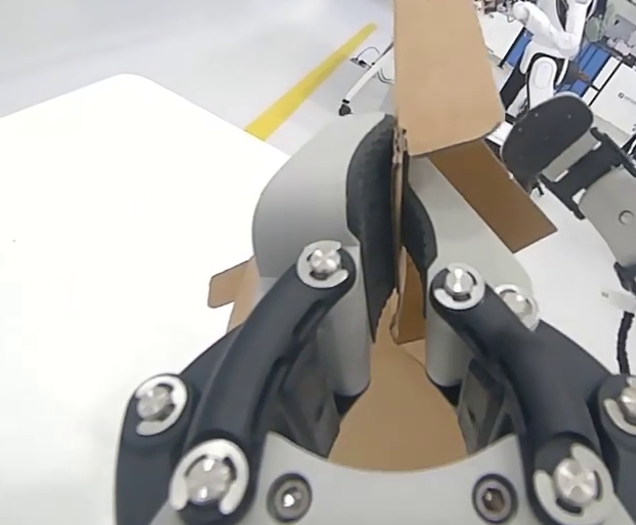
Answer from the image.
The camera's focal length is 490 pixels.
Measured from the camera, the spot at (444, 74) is 112 mm away.
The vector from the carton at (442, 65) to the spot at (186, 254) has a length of 424 mm.
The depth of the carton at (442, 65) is 113 mm.
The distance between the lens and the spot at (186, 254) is 505 mm.
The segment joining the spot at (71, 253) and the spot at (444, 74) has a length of 414 mm.
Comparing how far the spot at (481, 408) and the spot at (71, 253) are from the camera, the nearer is the spot at (481, 408).
